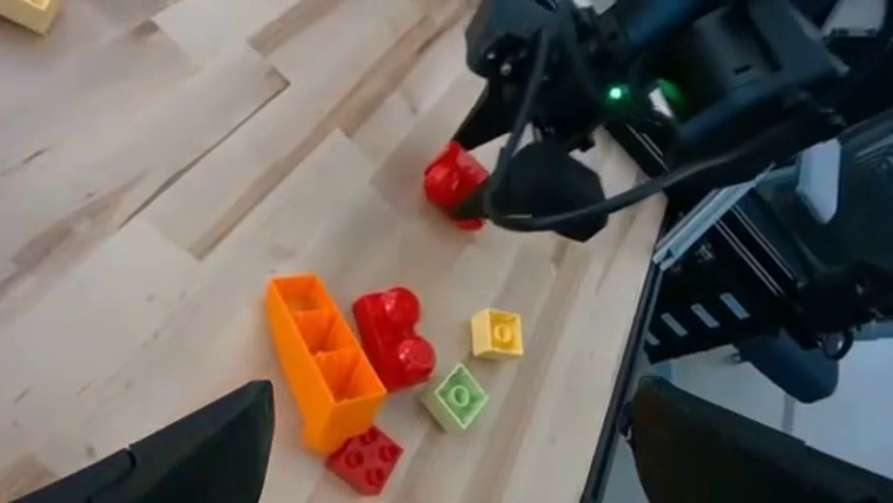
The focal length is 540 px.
(1) I'm about to grab the light green block at (456, 401). How wide is it, in centimetres? Number only.
Solution: 3.7
(2) I'm about to grab the big orange plastic block at (338, 390). How wide is it, in centimetres? Number only.
Solution: 4.7
(3) I'm about to grab the small red plastic block at (364, 460). How wide is it, in centimetres? Number only.
Solution: 3.1
(4) Give me the range from the camera to the light green block at (456, 401). Answer in centimetres. Number only.
Solution: 35.0
